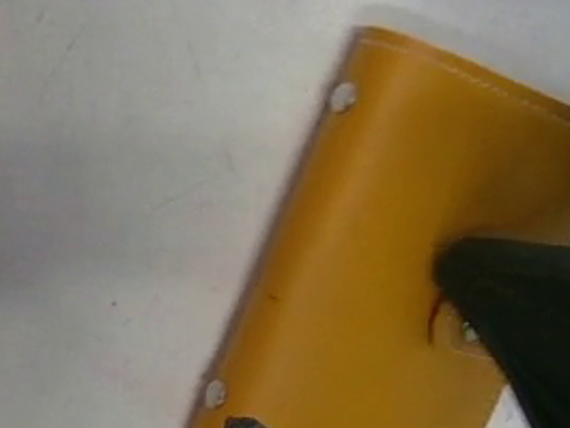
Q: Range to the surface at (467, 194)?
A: Maybe 22.6 centimeters.
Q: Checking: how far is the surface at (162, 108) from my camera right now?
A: The depth is 19.9 centimeters.
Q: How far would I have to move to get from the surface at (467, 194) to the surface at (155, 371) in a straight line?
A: They're about 8.1 centimeters apart.
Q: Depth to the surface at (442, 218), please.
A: The depth is 22.5 centimeters.
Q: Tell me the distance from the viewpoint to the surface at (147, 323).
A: Estimated at 21.3 centimeters.
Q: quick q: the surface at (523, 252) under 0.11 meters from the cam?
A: nope
